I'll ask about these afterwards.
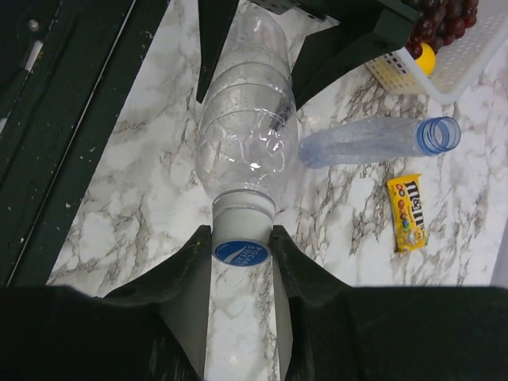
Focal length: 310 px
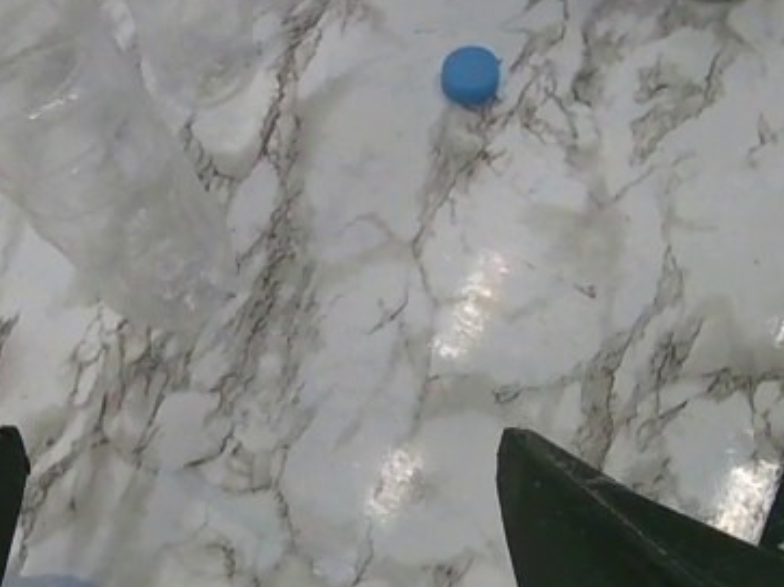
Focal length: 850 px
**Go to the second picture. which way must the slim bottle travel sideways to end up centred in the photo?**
right

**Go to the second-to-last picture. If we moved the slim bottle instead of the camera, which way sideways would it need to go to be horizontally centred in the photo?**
left

